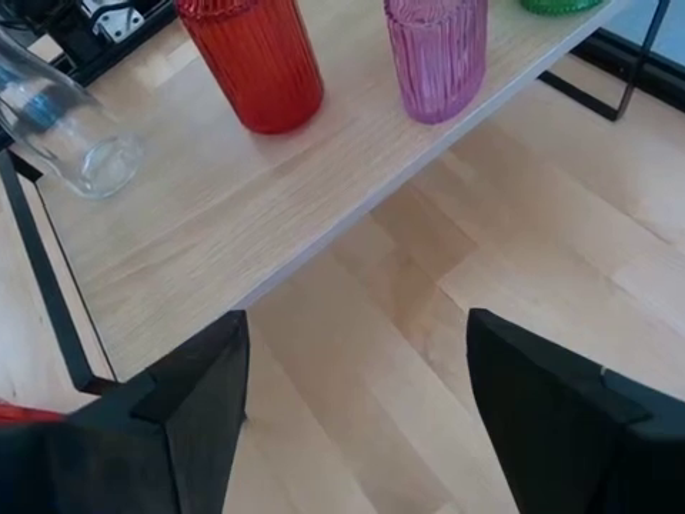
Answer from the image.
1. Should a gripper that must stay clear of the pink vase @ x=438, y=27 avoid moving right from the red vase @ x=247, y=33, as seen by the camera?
yes
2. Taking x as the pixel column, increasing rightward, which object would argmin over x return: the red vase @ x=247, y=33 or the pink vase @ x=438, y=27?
the red vase
